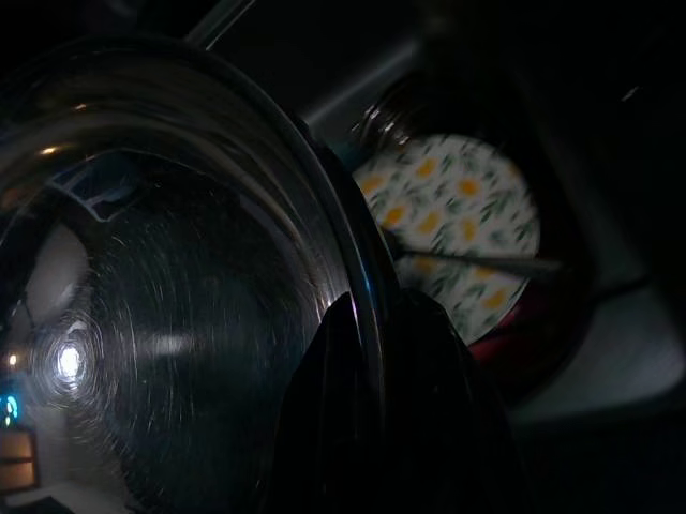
Measured in 3D, the distance from pixel (176,194) to pixel (80,118) is 1.6 in.
Pixel (83,319) lies at roughly 6.4 in from the camera.
The Euclidean distance from pixel (218,171) to pixel (286,137) measures 2.0 in.
The camera sees pixel (176,194) at a depth of 5.6 in.
Given pixel (35,151) and pixel (286,137), the farther one from the lens is pixel (35,151).
Pixel (523,217) sits 12.9 in from the camera.
The z-distance from the camera to pixel (218,171) is 5.3 in.
The real-world distance between pixel (35,151) and pixel (83,319) is approximately 2.5 in.
